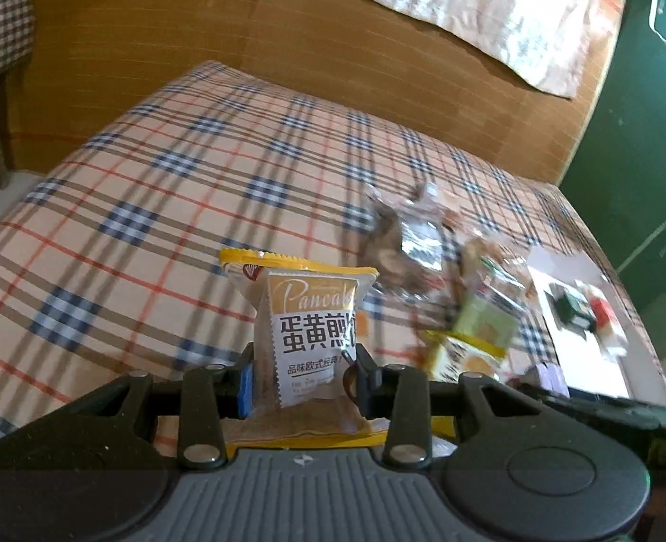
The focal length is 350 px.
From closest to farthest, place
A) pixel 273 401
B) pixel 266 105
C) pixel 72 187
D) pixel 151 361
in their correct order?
pixel 273 401
pixel 151 361
pixel 72 187
pixel 266 105

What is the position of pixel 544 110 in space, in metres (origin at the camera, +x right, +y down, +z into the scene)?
(0.615, -0.453, 0.803)

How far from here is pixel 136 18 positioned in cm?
55.8

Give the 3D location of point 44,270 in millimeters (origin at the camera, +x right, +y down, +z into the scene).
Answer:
(-198, 0, 184)

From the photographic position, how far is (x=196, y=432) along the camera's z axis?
0.066 metres

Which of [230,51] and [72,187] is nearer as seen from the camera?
[72,187]

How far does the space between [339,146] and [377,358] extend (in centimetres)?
31.8

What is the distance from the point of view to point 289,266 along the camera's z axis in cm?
14.4

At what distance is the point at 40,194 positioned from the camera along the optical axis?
218 mm

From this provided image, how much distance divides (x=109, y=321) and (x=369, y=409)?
0.173 meters

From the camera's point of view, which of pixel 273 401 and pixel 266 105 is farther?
pixel 266 105

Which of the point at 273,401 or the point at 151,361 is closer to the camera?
the point at 273,401

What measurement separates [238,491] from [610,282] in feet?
2.223

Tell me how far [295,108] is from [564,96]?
819mm

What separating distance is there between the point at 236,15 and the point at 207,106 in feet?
1.262

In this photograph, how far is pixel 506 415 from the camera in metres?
0.079

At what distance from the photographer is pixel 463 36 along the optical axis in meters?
0.671

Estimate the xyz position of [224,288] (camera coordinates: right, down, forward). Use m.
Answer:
(-0.076, 0.012, 0.242)

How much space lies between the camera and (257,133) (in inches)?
16.14

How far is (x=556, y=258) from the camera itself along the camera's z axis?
41.1 cm

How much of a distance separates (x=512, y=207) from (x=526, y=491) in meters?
0.579

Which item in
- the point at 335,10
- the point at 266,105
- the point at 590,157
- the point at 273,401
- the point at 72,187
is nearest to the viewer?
the point at 273,401

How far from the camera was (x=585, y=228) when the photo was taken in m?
0.632
